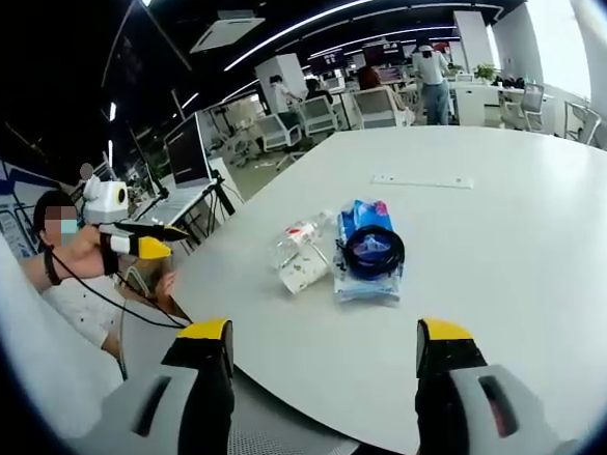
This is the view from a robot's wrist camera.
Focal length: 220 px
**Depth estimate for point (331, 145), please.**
1041 mm

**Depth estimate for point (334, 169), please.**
778 mm

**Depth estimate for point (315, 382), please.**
243 mm

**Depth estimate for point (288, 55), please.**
4478 mm

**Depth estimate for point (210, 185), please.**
659 mm

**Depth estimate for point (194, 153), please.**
651 mm

